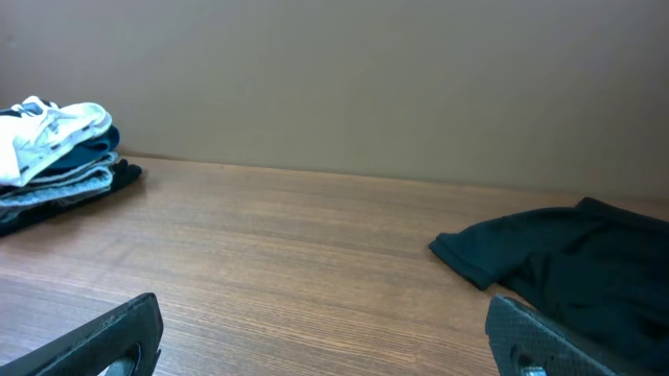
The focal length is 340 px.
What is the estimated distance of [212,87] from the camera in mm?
640

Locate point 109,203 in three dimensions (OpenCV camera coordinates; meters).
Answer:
(-0.367, 0.027, 0.556)

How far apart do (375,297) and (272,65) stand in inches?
16.99

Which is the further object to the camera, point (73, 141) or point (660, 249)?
point (73, 141)

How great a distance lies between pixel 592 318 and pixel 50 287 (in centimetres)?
56.0

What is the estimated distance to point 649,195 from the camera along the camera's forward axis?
0.535 metres

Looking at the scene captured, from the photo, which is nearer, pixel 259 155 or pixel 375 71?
pixel 375 71

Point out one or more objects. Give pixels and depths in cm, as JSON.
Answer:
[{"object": "clothes", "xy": [570, 265], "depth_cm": 37.1}]

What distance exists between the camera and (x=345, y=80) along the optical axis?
57.3cm

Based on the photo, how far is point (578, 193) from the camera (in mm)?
558

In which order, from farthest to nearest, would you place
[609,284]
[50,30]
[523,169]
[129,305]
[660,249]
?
[50,30] → [523,169] → [660,249] → [609,284] → [129,305]

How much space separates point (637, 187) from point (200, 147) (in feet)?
2.580

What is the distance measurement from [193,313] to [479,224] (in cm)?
35.3

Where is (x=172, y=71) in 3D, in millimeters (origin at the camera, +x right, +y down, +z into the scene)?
(-303, -221, 645)

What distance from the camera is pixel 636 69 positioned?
0.466m

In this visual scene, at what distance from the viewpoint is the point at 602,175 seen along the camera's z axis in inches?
21.23

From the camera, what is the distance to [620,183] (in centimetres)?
53.7

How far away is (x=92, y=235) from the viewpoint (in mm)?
469
